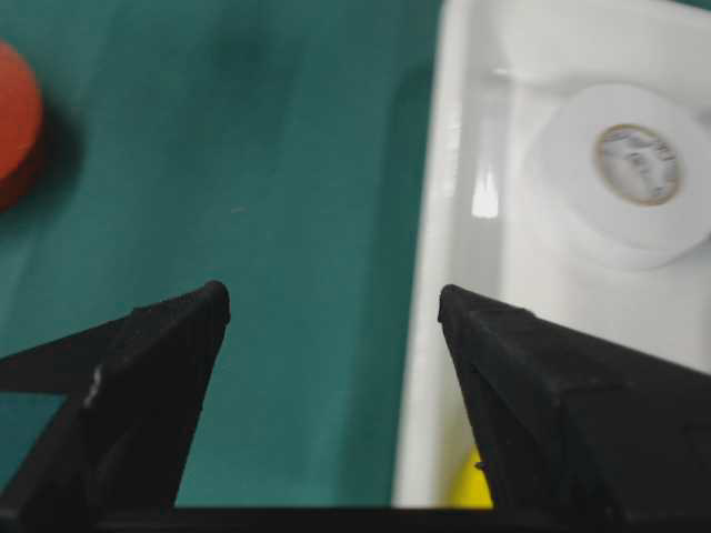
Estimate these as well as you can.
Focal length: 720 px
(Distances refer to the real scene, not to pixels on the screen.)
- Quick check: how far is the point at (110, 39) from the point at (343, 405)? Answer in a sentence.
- Measured in 3D, the distance from the point at (110, 39) to the point at (343, 405) is 0.174 meters.
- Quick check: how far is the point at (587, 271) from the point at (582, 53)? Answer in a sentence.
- Measured in 3D, the distance from the point at (587, 271) to the point at (582, 53) is 0.097 meters.
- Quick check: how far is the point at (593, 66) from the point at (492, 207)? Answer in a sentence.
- Measured in 3D, the distance from the point at (593, 66) to the point at (492, 207) is 0.085 meters.
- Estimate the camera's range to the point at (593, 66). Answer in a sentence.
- From the viewpoint of this photo, the point at (593, 66) is 0.316 meters away.
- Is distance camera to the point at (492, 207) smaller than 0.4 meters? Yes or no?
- yes
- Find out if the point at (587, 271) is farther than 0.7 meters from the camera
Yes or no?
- no
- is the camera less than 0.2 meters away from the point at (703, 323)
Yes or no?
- no
